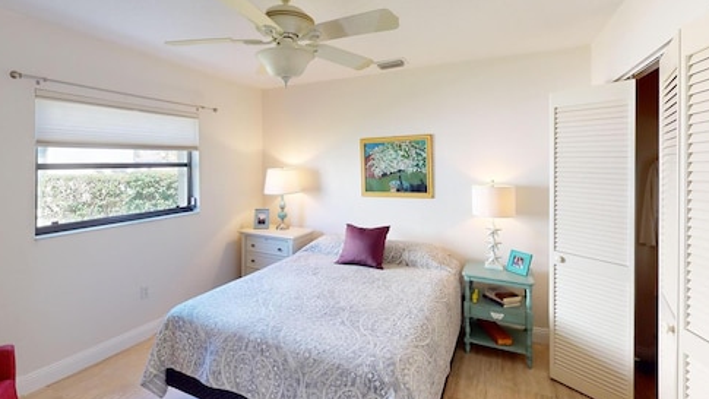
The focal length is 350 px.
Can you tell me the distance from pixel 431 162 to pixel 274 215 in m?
1.97

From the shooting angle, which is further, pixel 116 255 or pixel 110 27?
pixel 116 255

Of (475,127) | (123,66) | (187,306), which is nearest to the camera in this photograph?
(187,306)

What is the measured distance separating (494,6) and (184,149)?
9.18 feet

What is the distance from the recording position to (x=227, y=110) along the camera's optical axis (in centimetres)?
373

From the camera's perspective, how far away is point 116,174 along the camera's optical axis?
2.86 m

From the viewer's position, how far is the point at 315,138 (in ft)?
13.0

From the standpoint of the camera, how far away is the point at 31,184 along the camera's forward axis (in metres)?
2.21

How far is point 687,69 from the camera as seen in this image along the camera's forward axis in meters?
1.39

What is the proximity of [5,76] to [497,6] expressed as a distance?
121 inches

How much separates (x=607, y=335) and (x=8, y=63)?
161 inches

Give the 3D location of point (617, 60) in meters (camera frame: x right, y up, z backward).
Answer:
(1.64, 0.87, -2.35)

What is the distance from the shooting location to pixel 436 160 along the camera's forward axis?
344 cm

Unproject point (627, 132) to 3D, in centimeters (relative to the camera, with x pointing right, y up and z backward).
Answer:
(158, 39, -218)

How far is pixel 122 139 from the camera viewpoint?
278cm

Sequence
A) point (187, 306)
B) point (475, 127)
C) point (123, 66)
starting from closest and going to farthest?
point (187, 306)
point (123, 66)
point (475, 127)

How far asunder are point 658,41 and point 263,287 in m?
2.60

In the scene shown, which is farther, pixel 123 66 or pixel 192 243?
pixel 192 243

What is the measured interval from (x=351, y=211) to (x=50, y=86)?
2729 mm

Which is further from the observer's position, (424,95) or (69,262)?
(424,95)

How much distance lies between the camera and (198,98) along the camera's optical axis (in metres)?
3.37

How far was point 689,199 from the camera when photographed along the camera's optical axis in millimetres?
1375

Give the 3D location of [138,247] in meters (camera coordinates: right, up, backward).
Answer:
(-1.88, -0.42, -2.91)
